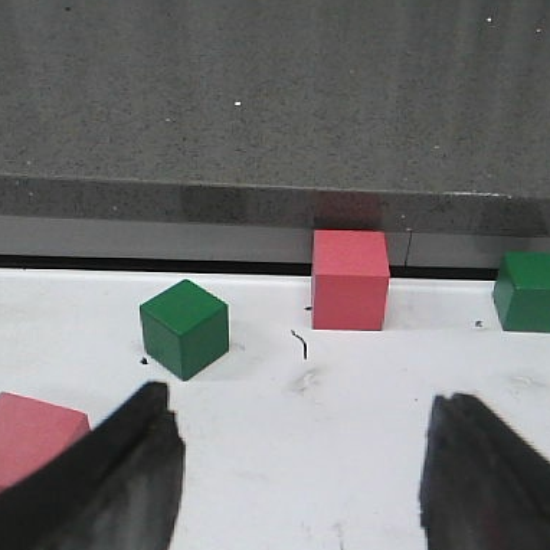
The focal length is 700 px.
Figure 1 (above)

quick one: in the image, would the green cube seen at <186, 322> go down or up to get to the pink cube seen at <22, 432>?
down

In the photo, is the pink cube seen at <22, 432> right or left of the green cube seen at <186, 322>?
left

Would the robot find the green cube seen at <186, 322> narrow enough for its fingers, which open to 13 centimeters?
yes

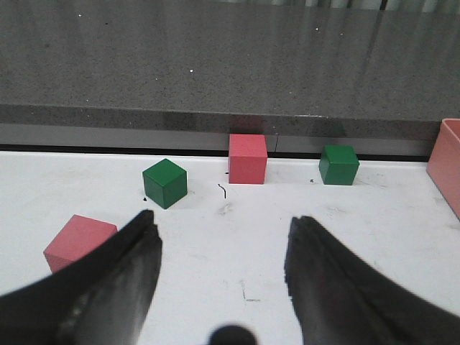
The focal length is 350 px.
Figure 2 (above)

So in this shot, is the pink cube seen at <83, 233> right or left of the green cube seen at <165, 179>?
left

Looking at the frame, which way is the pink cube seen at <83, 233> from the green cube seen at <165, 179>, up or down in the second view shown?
down

